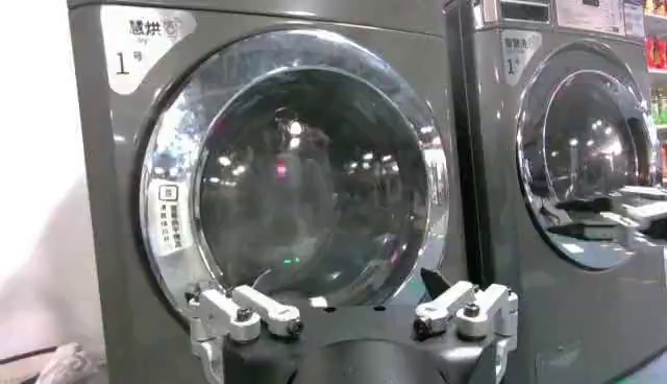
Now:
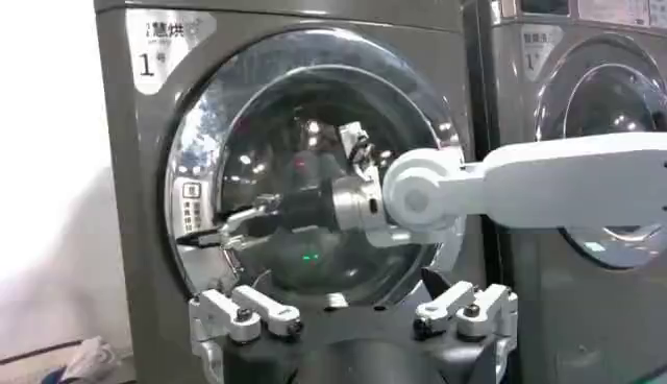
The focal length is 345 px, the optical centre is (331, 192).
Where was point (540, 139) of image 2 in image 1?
[521, 142]
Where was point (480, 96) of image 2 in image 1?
[463, 99]
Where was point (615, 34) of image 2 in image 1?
[592, 42]
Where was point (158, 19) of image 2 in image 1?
[135, 16]
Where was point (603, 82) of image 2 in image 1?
[581, 88]
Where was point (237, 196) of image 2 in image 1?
[216, 199]
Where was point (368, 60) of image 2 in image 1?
[351, 61]
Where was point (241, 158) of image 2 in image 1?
[220, 159]
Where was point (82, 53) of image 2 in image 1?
[60, 50]
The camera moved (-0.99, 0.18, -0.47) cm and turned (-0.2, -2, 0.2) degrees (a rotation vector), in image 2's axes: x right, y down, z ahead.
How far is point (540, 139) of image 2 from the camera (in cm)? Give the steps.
In image 1: (521, 142)
Lens distortion: small
Without the rotation = (521, 142) rotated by (0.2, 2, -0.2) degrees = (537, 139)
Parallax in x = 537 - 540 = -3 px, too small to triangulate
Estimated depth: about 77.5 cm
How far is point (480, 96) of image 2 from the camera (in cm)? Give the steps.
In image 1: (463, 99)
Lens distortion: small
Without the rotation = (463, 99) rotated by (0.2, 2, -0.2) degrees = (477, 96)
Parallax in x = 477 - 480 = -3 px, too small to triangulate
Estimated depth: about 75.5 cm
